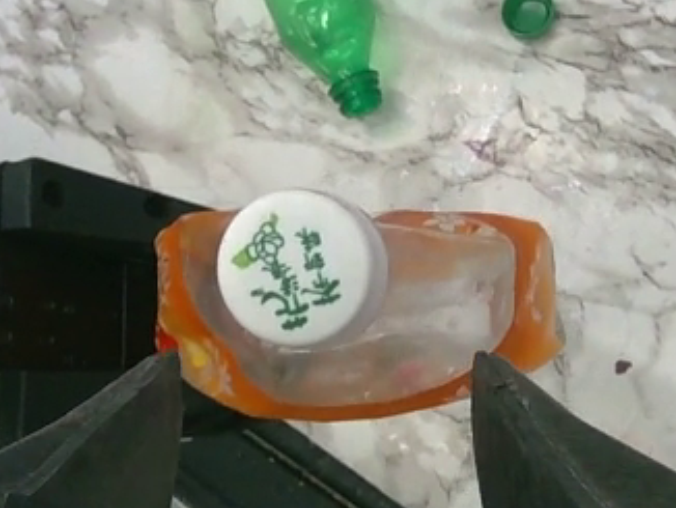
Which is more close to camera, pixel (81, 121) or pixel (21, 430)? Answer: Pretty sure it's pixel (21, 430).
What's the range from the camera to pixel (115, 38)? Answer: Maybe 59.7cm.
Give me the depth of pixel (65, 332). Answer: 24.4cm from the camera.
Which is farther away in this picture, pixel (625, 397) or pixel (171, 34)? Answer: Pixel (171, 34) is more distant.
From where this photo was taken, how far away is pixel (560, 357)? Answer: 46.1cm or so.
